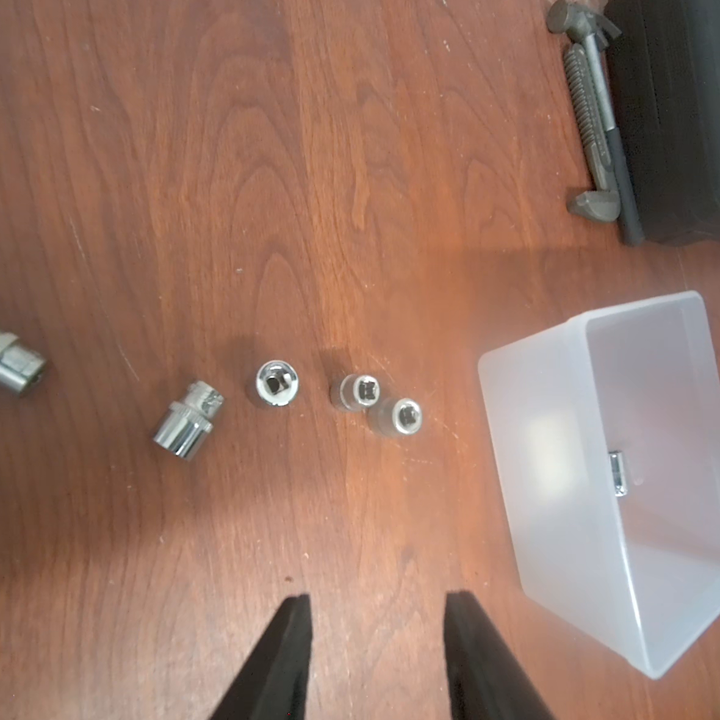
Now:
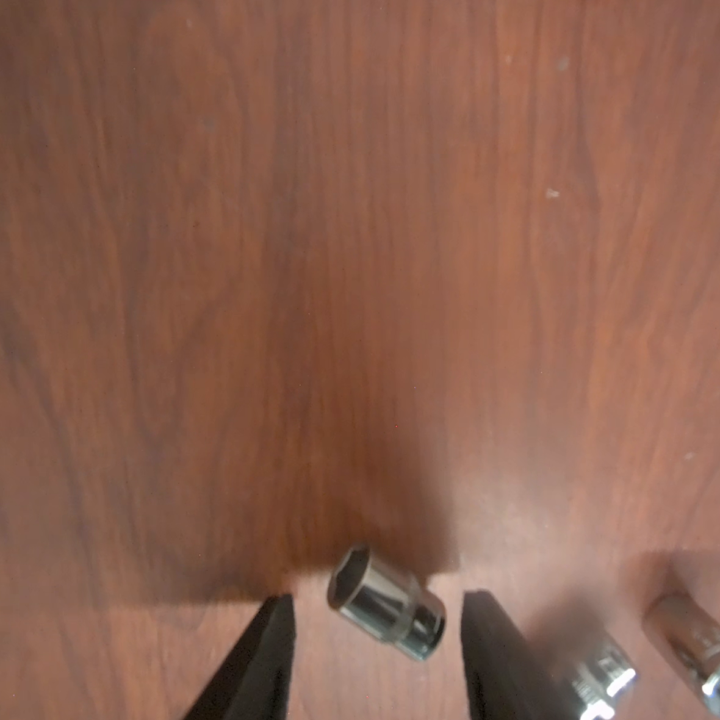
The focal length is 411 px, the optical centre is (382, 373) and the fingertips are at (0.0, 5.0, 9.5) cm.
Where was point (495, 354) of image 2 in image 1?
[73, 196]
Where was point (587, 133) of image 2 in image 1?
[111, 81]
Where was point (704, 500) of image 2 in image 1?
[260, 300]
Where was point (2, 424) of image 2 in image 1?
out of view
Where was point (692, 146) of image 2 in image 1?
[181, 98]
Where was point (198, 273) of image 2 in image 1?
out of view
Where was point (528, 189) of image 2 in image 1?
[76, 103]
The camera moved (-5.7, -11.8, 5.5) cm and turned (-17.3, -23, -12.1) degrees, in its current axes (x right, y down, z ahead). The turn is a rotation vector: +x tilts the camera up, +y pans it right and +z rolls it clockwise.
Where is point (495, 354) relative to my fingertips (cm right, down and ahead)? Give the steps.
In image 1: (73, 196)
Lens distortion: small
Corrected for the turn = (73, 196) rotated by (17.3, 23, 12.1) degrees = (299, 26)
Parallax in y = 26 - 354 = -328 px
Pixels from centre = 26 - 373 = -347 px
Depth = (focal length · move down - pixels from centre · move ahead) / parallax = (411 · (-11.8) - (-347) · 5.5) / (-328) = (-4849.8 - (-1908.5)) / (-328) = -2941.3 / (-328) = 9.0 cm
Right of the camera = (x - centre x) · depth / focal length = (495 - 382) · 9.0 / 411 = 2.5 cm
Down from the camera = (y - centre y) · depth / focal length = (354 - 373) · 9.0 / 411 = -0.4 cm
Offset = (right, down, depth) - fingertips = (2.5, -0.4, 9.0) - (0.0, 5.0, 9.5) = (2.5, -5.4, -0.5) cm
Would closing now pinch that exact spot? no
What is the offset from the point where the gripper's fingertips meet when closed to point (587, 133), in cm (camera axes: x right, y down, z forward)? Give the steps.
In image 1: (111, 81)
Lens distortion: small, but non-square pixels can throw off triangulation
Depth ≈ 8.7 cm
Right of the camera ≈ 4.4 cm
Down from the camera ≈ -4.8 cm
Offset = (right, down, depth) - fingertips = (4.4, -4.8, 8.7) - (0.0, 5.0, 9.5) = (4.4, -9.8, -0.8) cm
Would closing now pinch that exact spot? no
